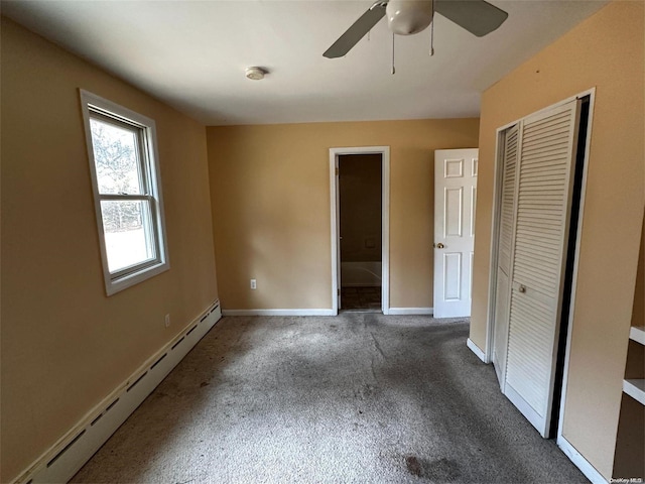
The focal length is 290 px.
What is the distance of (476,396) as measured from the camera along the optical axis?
2049 mm

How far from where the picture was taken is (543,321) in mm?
1682

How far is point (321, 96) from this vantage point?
2.42 metres

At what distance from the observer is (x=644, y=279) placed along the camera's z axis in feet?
3.90

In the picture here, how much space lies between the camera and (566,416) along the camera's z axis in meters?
1.55

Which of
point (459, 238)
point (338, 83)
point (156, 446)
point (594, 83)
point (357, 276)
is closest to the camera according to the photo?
point (594, 83)

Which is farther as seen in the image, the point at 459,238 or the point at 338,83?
the point at 459,238

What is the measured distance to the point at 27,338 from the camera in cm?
135

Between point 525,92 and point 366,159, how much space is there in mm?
3090

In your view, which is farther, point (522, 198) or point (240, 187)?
point (240, 187)

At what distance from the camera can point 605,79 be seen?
4.30 ft

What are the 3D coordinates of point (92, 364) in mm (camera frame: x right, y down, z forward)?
(-1372, 729, 1704)

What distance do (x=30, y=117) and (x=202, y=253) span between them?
198 cm

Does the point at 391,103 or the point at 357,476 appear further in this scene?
the point at 391,103

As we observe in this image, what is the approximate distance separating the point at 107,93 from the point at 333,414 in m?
2.60

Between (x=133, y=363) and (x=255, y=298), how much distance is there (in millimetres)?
1665

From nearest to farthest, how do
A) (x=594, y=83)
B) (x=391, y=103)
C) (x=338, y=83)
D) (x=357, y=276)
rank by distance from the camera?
(x=594, y=83), (x=338, y=83), (x=391, y=103), (x=357, y=276)

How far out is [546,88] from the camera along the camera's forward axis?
1671mm

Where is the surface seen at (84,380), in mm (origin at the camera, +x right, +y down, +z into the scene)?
(-1367, 795, 1641)

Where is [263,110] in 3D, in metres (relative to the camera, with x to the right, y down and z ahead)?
(-0.58, -1.28, 2.79)

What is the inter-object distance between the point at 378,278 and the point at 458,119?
2725 millimetres

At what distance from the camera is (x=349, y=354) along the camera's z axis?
267 centimetres

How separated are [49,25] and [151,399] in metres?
2.31
